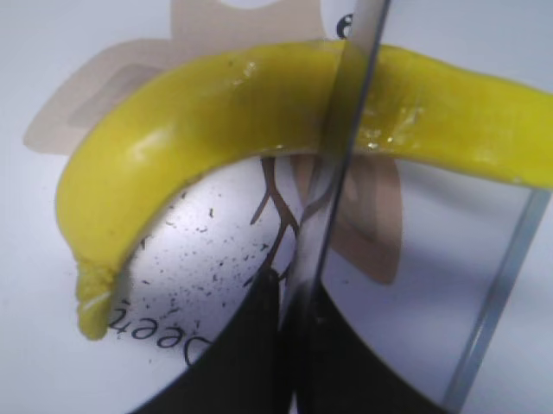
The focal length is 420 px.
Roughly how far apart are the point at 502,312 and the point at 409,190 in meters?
0.065

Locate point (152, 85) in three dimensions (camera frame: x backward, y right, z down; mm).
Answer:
(-123, -36, -31)

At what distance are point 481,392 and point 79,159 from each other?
0.174 meters

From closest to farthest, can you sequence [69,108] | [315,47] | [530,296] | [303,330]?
[303,330] → [315,47] → [69,108] → [530,296]

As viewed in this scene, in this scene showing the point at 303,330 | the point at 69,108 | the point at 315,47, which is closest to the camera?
the point at 303,330

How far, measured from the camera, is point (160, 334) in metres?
0.158

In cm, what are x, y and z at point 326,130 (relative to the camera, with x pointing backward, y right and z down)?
(-12.4, 1.4, -1.9)

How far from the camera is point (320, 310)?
9.5 centimetres

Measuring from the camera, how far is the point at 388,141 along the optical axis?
0.409ft

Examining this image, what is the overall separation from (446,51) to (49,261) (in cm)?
16.1

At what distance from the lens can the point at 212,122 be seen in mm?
120

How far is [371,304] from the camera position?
16.1 cm

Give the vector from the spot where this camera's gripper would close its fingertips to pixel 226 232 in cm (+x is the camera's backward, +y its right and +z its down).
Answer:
(-3.5, -2.1, -1.9)

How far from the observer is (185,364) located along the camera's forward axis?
16.0cm

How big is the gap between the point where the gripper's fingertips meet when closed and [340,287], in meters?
0.045

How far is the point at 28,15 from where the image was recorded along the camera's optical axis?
143 millimetres

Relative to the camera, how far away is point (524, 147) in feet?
0.412

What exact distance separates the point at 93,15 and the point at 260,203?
3.36 inches

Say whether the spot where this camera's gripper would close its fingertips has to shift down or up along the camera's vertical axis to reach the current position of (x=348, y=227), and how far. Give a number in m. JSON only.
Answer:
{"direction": "up", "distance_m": 0.020}

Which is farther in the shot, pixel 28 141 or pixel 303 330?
pixel 28 141

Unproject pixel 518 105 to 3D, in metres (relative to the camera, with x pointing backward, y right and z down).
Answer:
(-0.126, 0.071, -0.026)

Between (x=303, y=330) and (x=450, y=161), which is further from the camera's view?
(x=450, y=161)

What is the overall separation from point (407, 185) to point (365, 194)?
16 mm

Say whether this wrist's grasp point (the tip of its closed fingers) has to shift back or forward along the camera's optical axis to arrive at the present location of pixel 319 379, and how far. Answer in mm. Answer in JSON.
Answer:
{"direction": "back", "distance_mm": 50}

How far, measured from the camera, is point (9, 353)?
0.515 feet

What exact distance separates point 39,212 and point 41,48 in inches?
2.22

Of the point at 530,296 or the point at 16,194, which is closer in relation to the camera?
the point at 16,194
